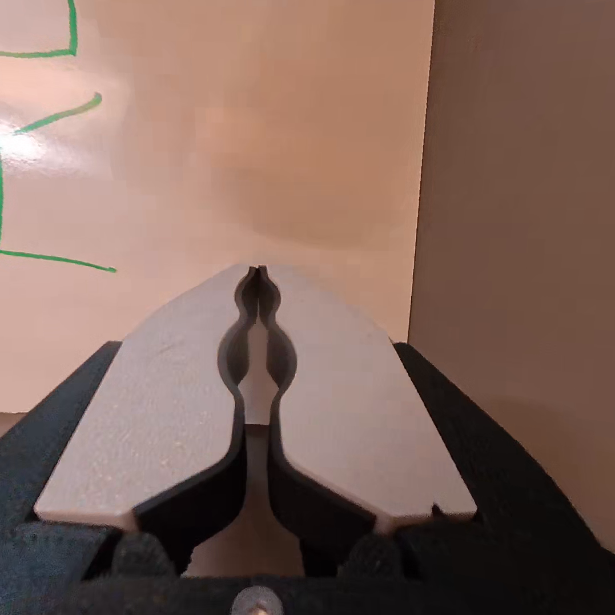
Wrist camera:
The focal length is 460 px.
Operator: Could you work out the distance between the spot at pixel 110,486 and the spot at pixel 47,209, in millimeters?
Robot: Straight line: 105 millimeters.
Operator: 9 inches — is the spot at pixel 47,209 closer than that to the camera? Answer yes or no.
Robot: Yes
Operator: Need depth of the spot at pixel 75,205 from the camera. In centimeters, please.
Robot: About 13.7 centimeters.
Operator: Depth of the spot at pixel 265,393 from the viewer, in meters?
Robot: Roughly 0.150 meters from the viewpoint.
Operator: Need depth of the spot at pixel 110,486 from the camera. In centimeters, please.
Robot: Maybe 6.5 centimeters.
